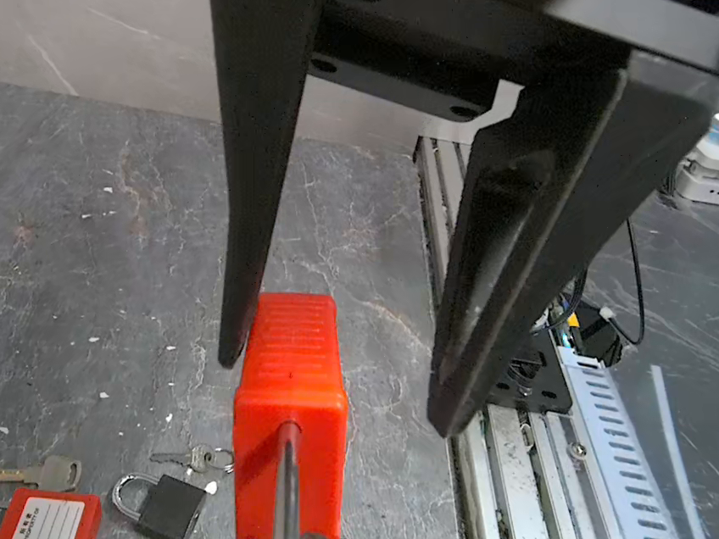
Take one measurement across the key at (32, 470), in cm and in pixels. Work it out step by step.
Real span ≈ 4.4 cm
Edges: (3, 468), (79, 475)
Span in pixels = √((79 − 3)² + (475 − 468)²) = 76 px
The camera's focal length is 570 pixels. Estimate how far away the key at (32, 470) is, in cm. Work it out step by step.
Distance = focal length × real span / span in pixels = 570 × 4.4 / 76 = 33.0 cm
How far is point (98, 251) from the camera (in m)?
0.498
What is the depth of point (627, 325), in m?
0.504
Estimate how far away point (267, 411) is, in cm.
10.1
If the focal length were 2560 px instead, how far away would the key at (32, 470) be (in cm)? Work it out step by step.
Distance = focal length × real span / span in pixels = 2560 × 4.4 / 76 = 148.2 cm
